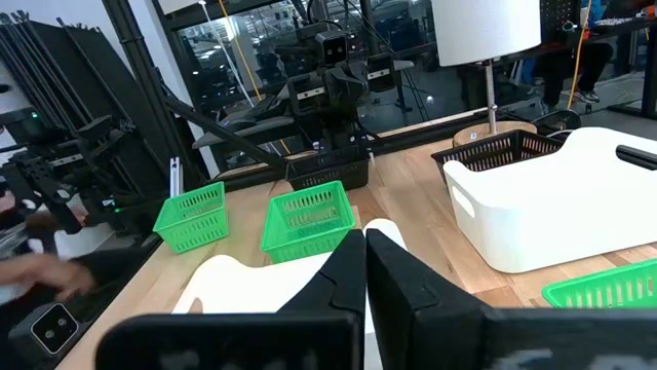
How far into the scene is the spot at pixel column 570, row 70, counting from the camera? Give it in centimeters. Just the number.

243.3

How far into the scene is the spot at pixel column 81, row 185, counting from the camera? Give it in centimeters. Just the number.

75.4

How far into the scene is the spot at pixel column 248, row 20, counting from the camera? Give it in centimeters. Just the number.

336.5

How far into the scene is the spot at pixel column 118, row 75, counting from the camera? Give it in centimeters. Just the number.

245.1

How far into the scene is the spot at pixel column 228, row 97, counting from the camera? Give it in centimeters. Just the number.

361.1

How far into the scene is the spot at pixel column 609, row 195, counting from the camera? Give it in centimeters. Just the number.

28.9

